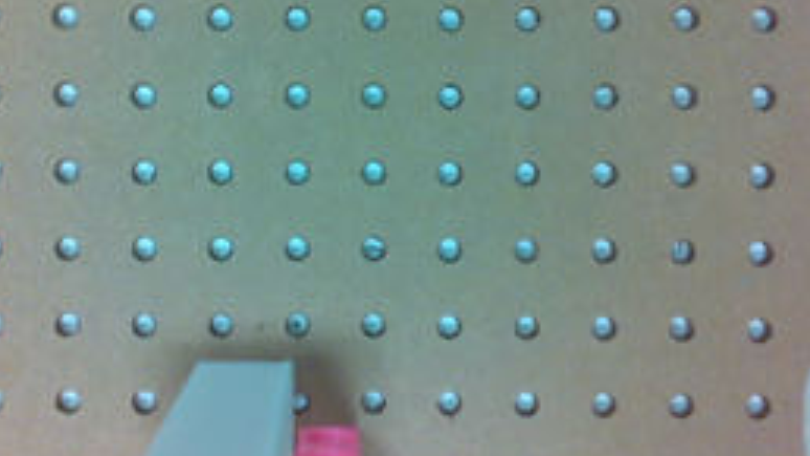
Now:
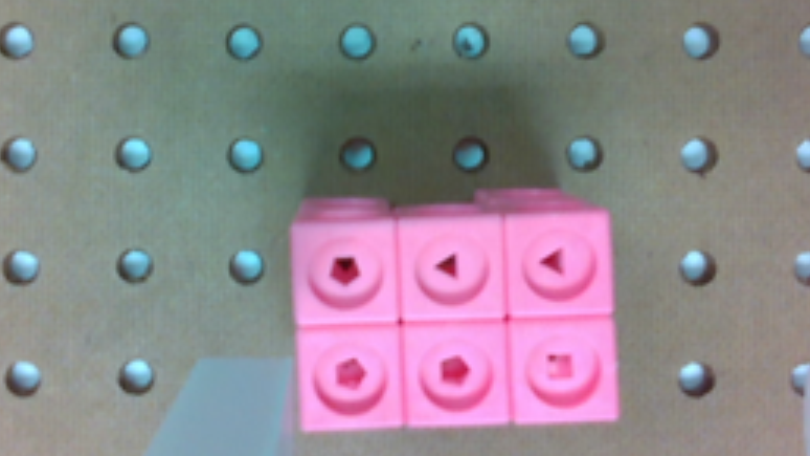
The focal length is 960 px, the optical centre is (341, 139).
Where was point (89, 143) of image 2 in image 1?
[38, 393]
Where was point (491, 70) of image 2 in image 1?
[310, 345]
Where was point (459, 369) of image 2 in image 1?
out of view
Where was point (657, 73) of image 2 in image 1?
[421, 348]
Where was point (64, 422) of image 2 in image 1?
out of view
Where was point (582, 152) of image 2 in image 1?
[374, 397]
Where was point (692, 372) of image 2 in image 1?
out of view
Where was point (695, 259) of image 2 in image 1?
out of view
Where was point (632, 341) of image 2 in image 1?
out of view
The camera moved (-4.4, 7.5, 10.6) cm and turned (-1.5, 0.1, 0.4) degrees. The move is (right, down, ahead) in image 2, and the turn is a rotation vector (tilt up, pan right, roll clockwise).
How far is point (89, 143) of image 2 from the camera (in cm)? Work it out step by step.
Match in image 1: (38, 393)
Lens distortion: small
Without the rotation = (38, 393) rotated by (1.5, -0.1, -0.4) degrees = (40, 369)
Shift in y = 369 − 143 = 226 px
Pixels from centre = 369 − 139 = 230 px
Depth = (focal length × move down − pixels from centre × move ahead) / shift = (960 × 7.5 − 230 × 10.6) / 226 = (7200 − 2438) / 226 = 4762 / 226 = 21.1 cm
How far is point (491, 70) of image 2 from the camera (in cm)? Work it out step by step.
Match in image 1: (310, 345)
Lens distortion: small
Without the rotation = (310, 345) rotated by (1.5, -0.1, -0.4) degrees = (310, 319)
Shift in y = 319 − 70 = 249 px
Pixels from centre = 319 − 139 = 180 px
Depth = (focal length × move down − pixels from centre × move ahead) / shift = (960 × 7.5 − 180 × 10.6) / 249 = (7200 − 1908) / 249 = 5292 / 249 = 21.3 cm
